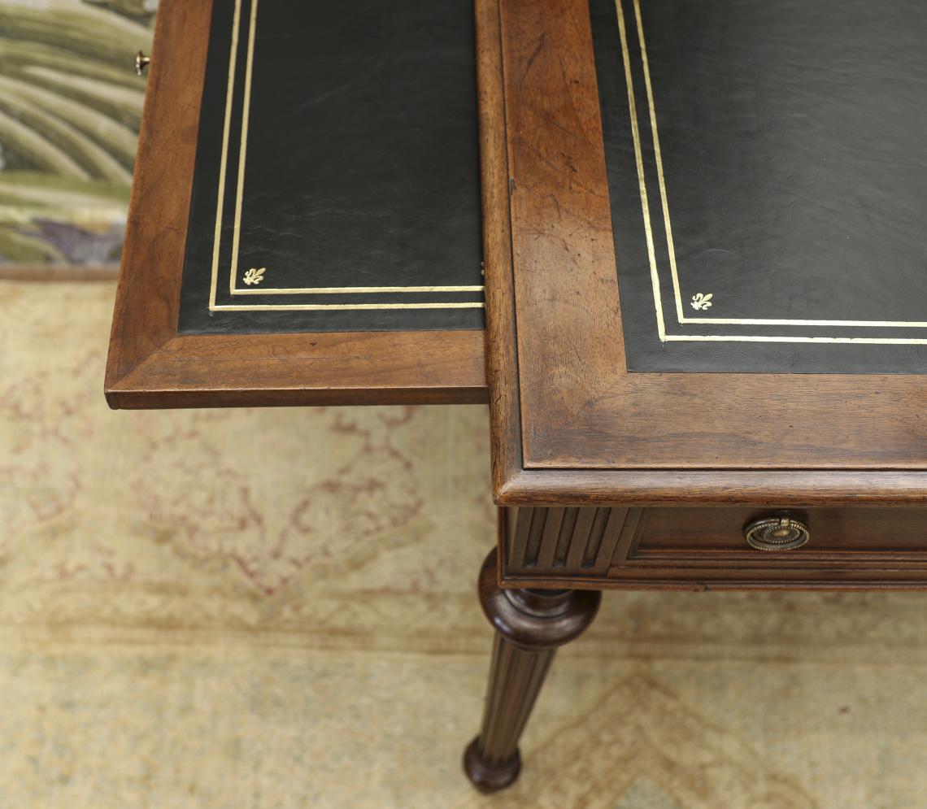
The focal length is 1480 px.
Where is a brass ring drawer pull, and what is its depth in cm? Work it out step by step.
Pixel: (776, 532)
Endpoints: (743, 534), (810, 532)
Span in pixels = √((810 − 743)² + (534 − 532)²) = 67 px
Actual span ≈ 5.0 cm
Depth = focal length × actual span / span in pixels = 1480 × 5.0 / 67 = 110.4 cm
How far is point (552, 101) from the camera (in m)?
1.202
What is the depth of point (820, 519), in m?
1.122
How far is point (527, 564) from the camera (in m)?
1.163
